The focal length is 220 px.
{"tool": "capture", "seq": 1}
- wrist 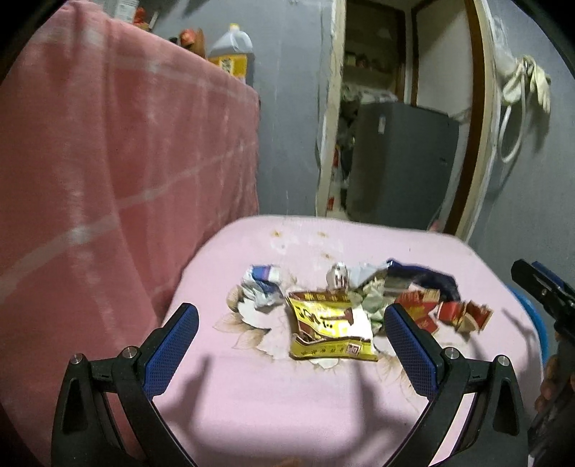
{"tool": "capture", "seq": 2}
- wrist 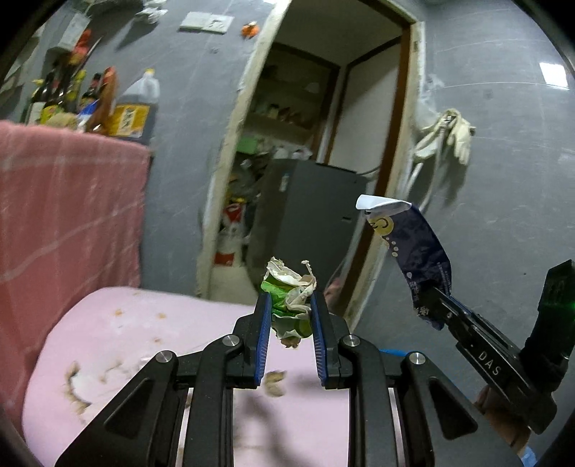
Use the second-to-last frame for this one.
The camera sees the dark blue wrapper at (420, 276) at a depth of 17.4 cm.
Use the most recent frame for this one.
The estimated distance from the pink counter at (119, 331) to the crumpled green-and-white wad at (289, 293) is 25.0 cm.
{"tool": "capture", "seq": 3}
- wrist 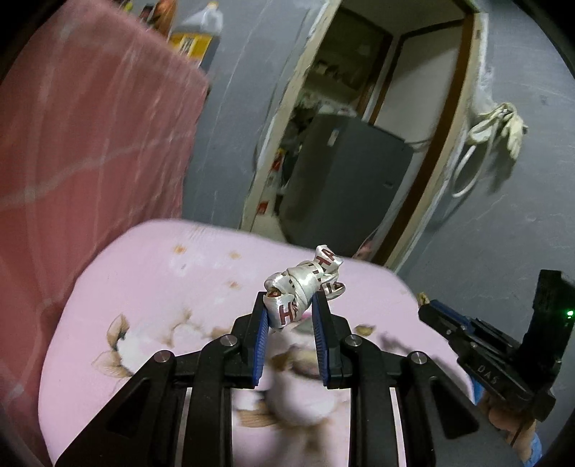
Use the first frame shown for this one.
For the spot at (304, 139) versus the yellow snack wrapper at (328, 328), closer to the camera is the yellow snack wrapper at (328, 328).
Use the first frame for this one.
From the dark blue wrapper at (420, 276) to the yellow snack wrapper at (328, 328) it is 10.0 cm.
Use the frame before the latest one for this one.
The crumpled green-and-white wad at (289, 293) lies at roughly 11.6 cm from the camera.
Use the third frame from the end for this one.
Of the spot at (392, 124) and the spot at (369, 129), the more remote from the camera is the spot at (369, 129).
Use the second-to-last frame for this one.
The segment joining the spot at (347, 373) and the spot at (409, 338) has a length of 97.7 cm.
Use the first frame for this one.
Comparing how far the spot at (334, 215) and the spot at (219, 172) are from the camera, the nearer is the spot at (219, 172).
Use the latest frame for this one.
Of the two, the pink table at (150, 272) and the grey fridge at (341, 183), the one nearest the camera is the pink table.
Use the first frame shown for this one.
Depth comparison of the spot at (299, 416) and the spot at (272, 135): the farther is the spot at (272, 135).
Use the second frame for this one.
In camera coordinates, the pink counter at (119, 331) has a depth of 20.3 cm.
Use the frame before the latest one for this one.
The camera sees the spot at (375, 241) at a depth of 94.9 cm.
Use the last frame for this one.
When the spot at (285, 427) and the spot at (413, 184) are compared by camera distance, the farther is the spot at (413, 184).
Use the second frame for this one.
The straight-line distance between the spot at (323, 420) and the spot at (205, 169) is 67.6 cm.
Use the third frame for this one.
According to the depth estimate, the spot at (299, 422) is 11.3 cm from the camera.
